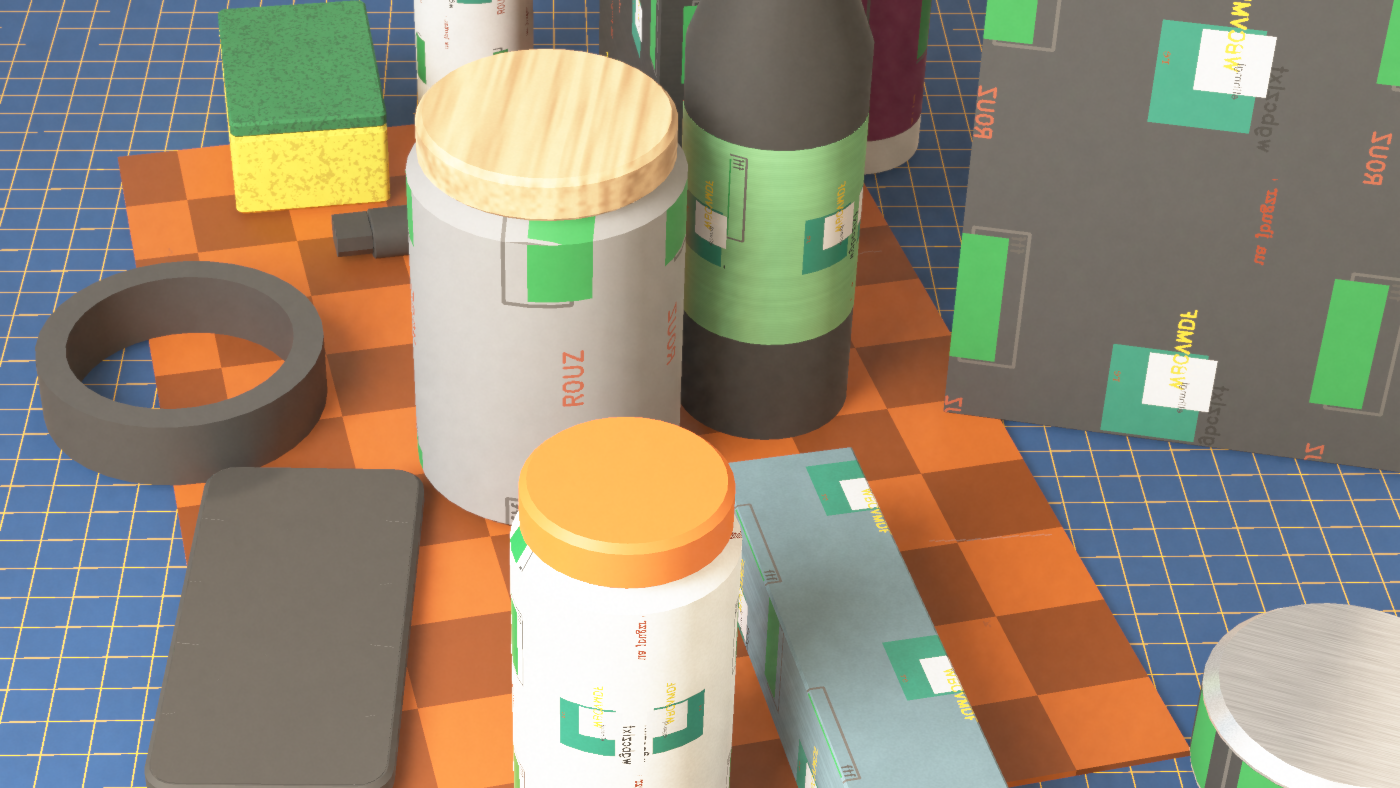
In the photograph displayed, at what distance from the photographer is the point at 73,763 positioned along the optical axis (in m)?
0.77

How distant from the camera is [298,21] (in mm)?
1041

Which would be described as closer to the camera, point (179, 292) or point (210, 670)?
point (210, 670)

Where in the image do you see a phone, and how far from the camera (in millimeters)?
(291, 632), 806 millimeters

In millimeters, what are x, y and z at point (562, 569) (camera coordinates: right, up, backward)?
(-35, -45, -676)

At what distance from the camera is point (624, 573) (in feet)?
2.20

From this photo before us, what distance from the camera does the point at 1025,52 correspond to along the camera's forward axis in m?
0.83

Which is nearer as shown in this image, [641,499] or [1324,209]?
[641,499]

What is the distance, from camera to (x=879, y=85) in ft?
3.33

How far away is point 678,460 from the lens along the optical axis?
0.69 m

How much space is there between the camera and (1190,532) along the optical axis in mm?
874

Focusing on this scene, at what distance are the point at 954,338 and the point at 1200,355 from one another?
0.08 meters

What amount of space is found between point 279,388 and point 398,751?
154 millimetres

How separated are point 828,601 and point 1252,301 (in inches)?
7.60

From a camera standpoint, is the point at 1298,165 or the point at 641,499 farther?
the point at 1298,165

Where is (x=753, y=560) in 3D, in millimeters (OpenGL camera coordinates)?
(16, -50, -793)

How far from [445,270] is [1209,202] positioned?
0.804 feet

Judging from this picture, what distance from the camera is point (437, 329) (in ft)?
2.70
